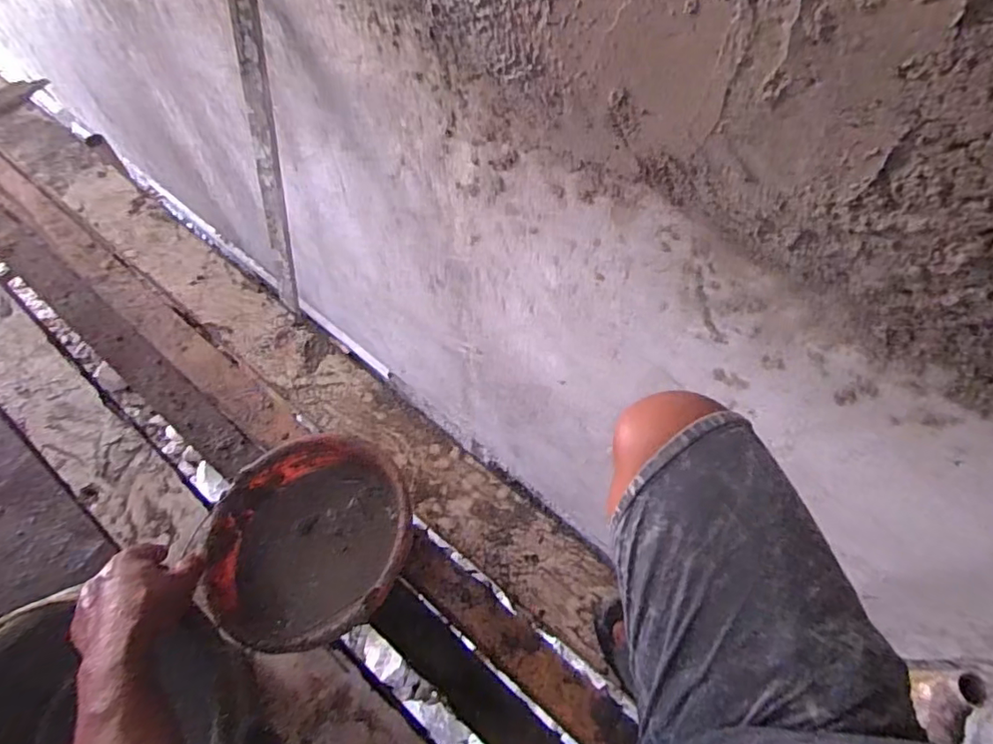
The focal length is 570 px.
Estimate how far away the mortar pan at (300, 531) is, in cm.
70.3
